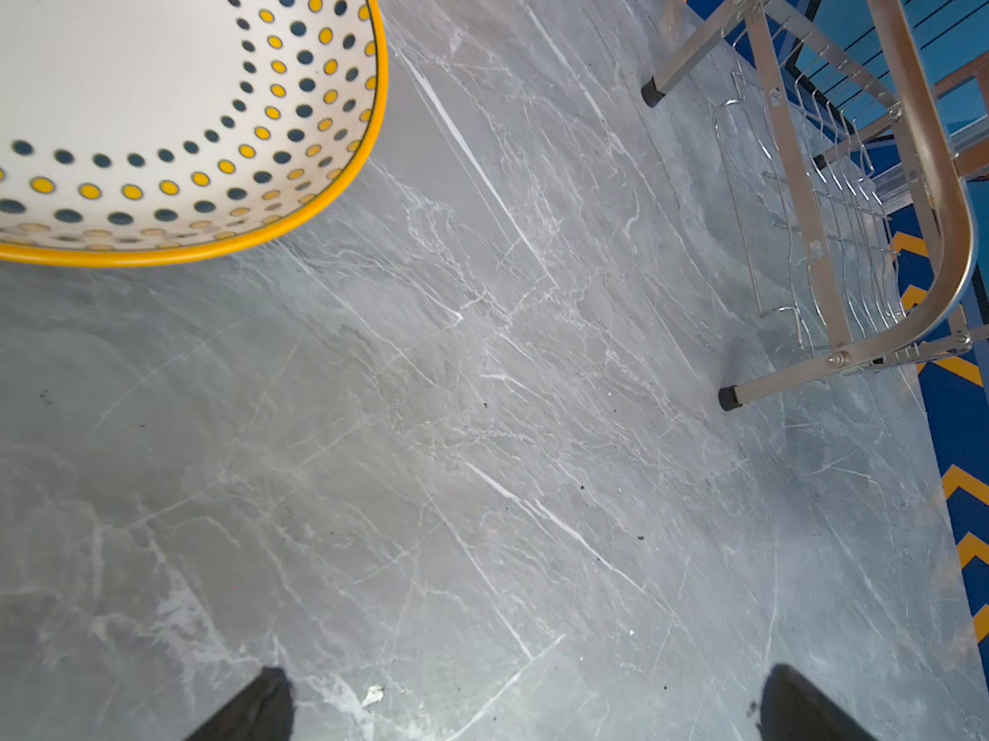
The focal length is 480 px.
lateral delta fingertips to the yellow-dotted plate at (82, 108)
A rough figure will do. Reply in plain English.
Probably 15 cm to the left.

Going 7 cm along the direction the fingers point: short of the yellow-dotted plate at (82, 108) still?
yes

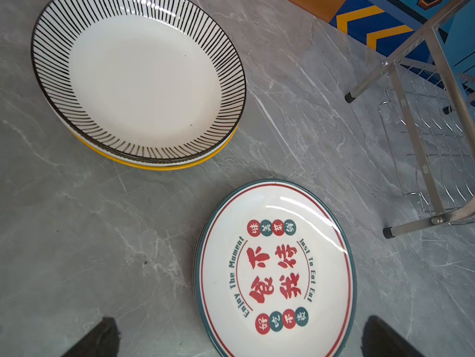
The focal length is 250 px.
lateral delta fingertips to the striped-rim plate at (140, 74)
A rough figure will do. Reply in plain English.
Probably 11 cm to the left.

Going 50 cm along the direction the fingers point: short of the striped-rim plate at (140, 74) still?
no

